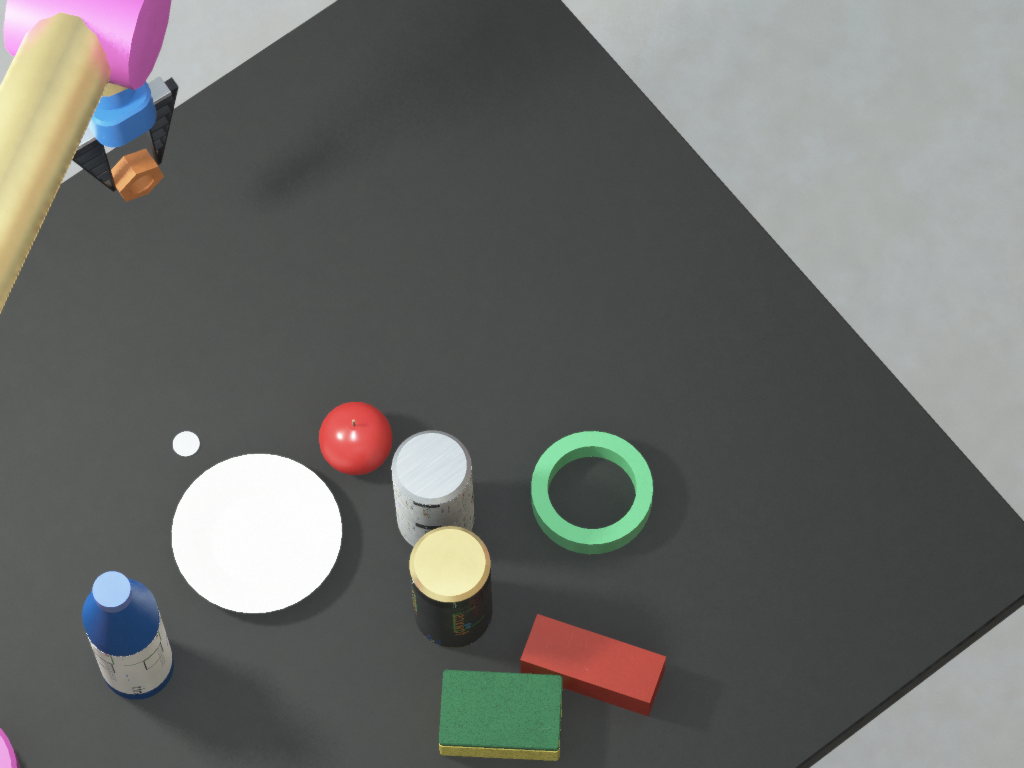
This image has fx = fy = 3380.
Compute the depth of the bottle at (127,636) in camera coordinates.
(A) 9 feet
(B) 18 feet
A
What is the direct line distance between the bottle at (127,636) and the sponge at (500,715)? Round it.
1 foot
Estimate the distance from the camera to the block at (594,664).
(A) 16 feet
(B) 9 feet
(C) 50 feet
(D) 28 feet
B
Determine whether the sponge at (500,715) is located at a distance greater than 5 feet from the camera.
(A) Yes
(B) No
A
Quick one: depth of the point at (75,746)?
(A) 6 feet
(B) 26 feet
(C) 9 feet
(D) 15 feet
C
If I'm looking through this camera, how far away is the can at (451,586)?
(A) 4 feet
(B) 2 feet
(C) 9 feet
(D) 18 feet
C
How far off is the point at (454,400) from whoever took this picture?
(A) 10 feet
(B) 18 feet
A
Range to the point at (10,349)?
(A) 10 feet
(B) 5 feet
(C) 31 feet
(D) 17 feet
A
